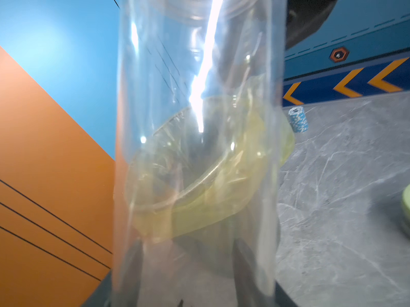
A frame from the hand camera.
<question>From the camera's point of view, is pixel <52, 105> or pixel <339, 112> farther away?</question>
<answer>pixel <339, 112></answer>
<question>how far apart pixel <79, 43> and pixel <339, 112>
Use centimetres.</question>
<answer>Around 77.4 centimeters, point to point.</answer>
<question>Give me the range from the camera to pixel <42, 28>. Use centimetres.</question>
<answer>Looks like 38.4 centimeters.</answer>
